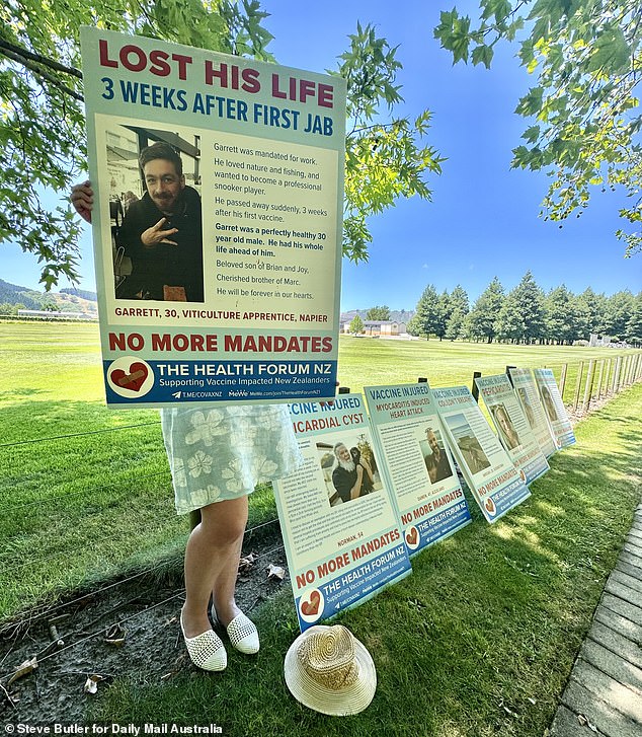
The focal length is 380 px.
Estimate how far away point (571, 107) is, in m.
1.57
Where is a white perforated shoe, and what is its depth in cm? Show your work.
Location: (206, 649)
Edges: (180, 612), (224, 669)
Size in the image = √((224 − 180)² + (669 − 612)²) = 72 px
Actual size ≈ 20.0 cm
Distance = focal length × actual size ÷ size in the image = 380 × 20.0 ÷ 72 = 105.6 cm
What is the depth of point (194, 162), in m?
0.76
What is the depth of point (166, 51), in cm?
73.9
